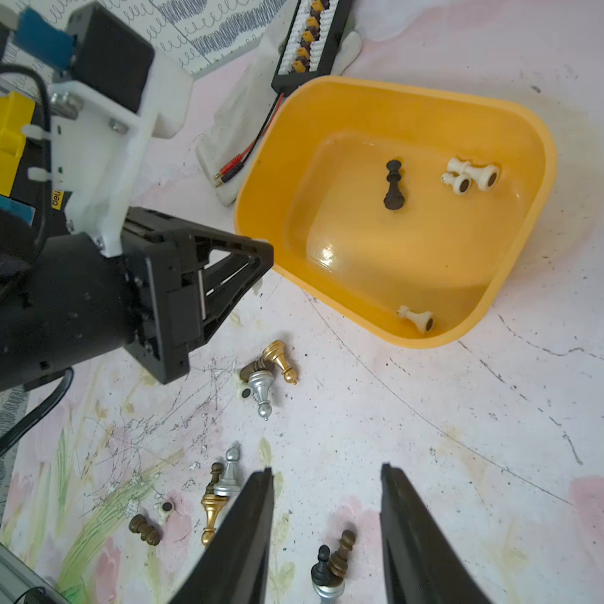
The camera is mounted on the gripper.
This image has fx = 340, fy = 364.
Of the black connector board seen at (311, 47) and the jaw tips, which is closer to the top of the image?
The black connector board seen at (311, 47).
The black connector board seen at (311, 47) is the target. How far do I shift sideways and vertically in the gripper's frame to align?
Left: 0.01 metres; up: 0.15 metres.
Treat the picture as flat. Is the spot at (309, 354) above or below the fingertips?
Above.
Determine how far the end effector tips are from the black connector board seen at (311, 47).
0.42 metres.
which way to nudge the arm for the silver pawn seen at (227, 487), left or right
Left.
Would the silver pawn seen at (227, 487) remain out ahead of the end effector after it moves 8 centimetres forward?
Yep.
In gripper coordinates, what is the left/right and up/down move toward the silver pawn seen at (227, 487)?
Left: 0.09 metres; down: 0.21 metres.
